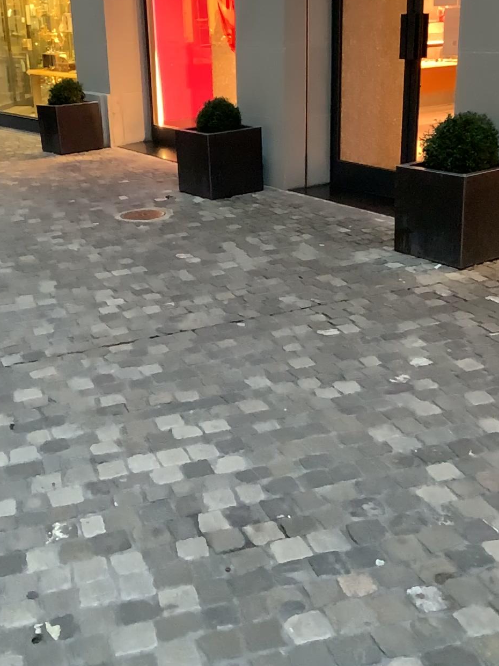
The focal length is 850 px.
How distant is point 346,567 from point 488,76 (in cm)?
351

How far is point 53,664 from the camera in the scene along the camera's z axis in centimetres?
189

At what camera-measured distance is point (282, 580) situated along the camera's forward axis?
2.14 meters

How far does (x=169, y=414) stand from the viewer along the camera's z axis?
3.04m

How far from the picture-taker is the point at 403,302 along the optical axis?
13.5ft

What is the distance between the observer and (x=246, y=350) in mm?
3611

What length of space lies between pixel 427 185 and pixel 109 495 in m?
2.86

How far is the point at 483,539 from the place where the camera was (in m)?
2.27

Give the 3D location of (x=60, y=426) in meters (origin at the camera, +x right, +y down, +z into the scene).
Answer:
(-0.66, 0.33, 2.98)

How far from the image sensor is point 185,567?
220cm

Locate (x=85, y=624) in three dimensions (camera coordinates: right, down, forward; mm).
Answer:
(-382, 675, 2005)

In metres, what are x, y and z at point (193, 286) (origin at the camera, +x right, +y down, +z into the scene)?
(-0.29, -0.25, 4.47)

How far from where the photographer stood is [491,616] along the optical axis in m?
1.98

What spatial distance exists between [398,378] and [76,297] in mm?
1841

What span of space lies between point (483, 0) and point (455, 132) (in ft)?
2.51

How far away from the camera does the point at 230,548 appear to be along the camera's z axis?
227cm
